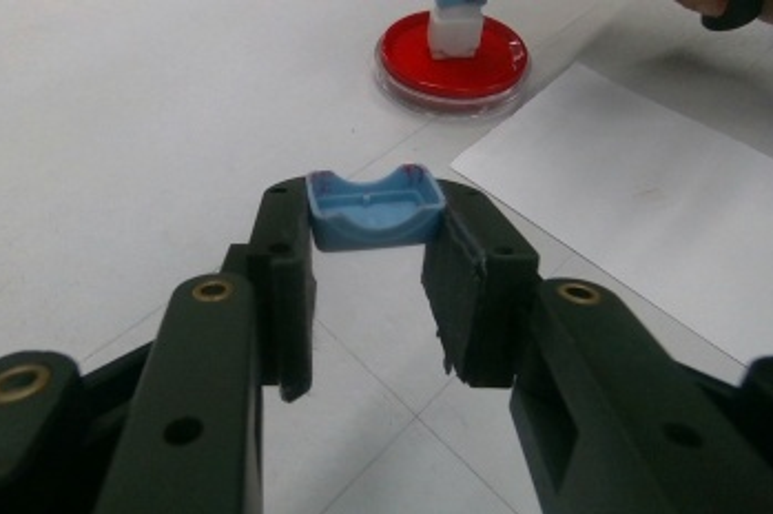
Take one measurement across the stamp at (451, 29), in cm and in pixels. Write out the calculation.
Physical size: about 2.5 cm
Opposite edges: (430, 29), (481, 29)
Size in the image = 481 - 430 = 51 px
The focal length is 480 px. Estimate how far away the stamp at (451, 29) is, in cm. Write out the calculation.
Distance = focal length * physical size / size in the image = 480 * 2.5 / 51 = 23.5 cm
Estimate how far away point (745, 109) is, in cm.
24.1
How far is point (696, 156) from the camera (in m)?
0.22
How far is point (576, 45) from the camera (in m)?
0.28
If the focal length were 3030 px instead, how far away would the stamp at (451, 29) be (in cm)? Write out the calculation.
Distance = focal length * physical size / size in the image = 3030 * 2.5 / 51 = 148.5 cm
